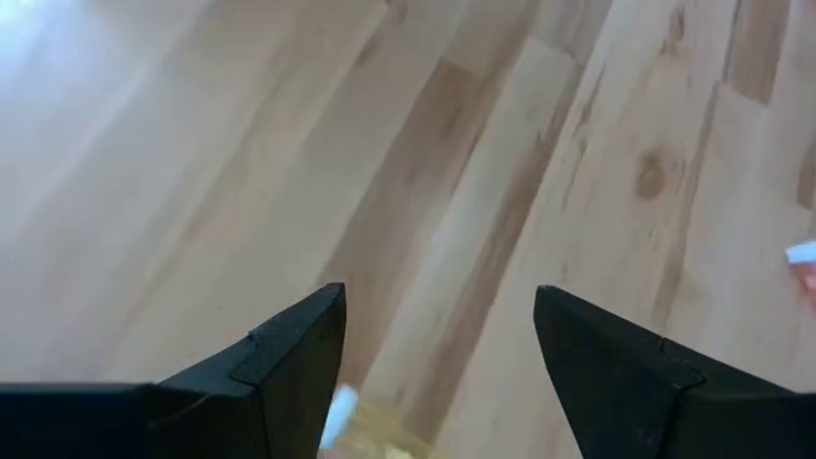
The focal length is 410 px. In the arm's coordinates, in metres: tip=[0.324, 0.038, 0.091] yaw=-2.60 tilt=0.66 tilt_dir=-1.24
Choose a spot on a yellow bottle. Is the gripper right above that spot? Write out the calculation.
Yellow bottle: at (370, 432)
Spot straight below the gripper: (399, 330)
Error right in the image ≈ -0.013 m
Error up in the image ≈ -0.046 m
Image right, in the arm's axes = (cos(yaw), sin(yaw)) = (cos(-2.60), sin(-2.60)) = (-0.857, -0.516)
Image up, in the arm's axes = (-sin(yaw), cos(yaw)) = (0.516, -0.857)
Move = error right × image right + error up × image up = -0.013 × (-0.857, -0.516) + (-0.046) × (0.516, -0.857) = (-0.013, 0.046) m
Target = tip + move = (0.324, 0.038) + (-0.013, 0.046) = (0.311, 0.084) m
Length of the move = √((-0.013)² + 0.046²) = 0.048 m
Lined up (within 0.02 m)? 0.048 ≥ 0.02, so no
